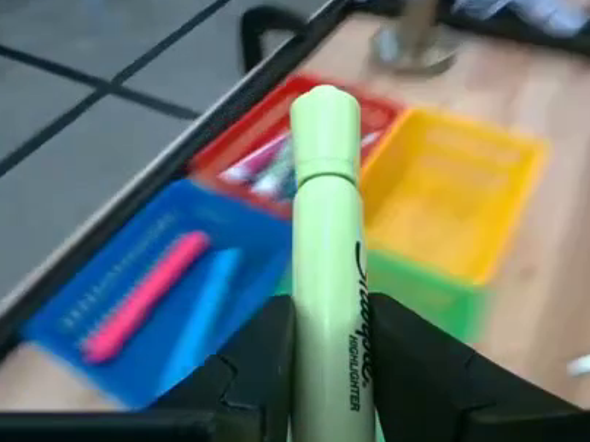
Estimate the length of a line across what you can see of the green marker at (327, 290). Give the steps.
Actual size ≈ 1.5 cm
Endpoints: (294, 291), (367, 289)
Apparent size = sqrt((367 - 294)^2 + (291 - 289)^2) = 73 px
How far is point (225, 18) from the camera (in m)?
2.45
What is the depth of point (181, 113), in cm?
194.0
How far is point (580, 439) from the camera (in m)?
0.04
